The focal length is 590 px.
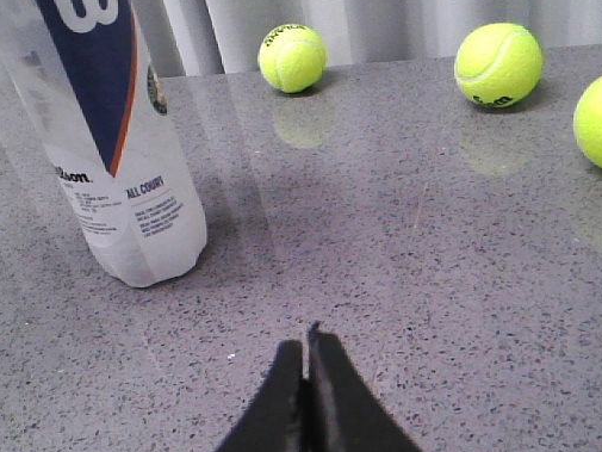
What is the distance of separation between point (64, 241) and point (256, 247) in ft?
0.514

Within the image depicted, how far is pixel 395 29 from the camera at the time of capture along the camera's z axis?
0.650 meters

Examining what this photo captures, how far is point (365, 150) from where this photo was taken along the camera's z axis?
0.476 m

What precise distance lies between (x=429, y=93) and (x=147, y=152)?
1.034 feet

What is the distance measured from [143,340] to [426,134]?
27.8 cm

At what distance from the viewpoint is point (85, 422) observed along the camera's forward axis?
11.59 inches

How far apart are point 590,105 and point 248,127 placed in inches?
11.81

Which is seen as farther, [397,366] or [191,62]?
[191,62]

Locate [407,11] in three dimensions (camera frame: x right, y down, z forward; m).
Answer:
(0.115, -0.233, 0.638)

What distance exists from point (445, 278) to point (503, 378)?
0.074 m

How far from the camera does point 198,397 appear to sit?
29.4 cm

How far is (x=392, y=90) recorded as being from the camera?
57.1 centimetres

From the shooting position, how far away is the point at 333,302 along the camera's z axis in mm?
334

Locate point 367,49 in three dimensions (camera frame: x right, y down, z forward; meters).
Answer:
(0.074, -0.195, 0.649)

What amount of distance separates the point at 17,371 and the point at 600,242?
0.337 metres

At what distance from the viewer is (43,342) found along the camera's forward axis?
0.350 metres

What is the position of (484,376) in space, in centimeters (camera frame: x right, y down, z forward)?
(8.5, 7.0, 27.4)

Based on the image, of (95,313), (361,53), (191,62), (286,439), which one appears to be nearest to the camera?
(286,439)

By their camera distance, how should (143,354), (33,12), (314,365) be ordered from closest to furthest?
(314,365) < (33,12) < (143,354)

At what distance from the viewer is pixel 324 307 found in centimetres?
33.2

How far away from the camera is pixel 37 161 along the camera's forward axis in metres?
0.578

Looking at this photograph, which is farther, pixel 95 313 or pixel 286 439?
pixel 95 313
